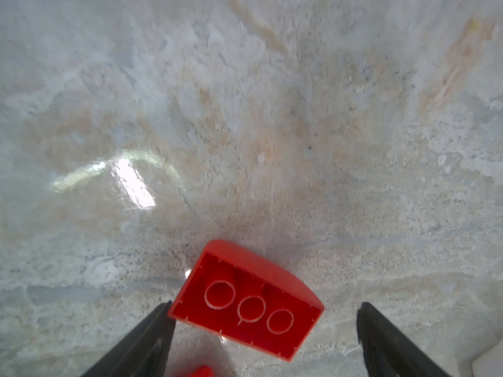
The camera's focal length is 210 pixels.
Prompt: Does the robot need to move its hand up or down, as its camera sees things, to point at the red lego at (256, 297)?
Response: Up.

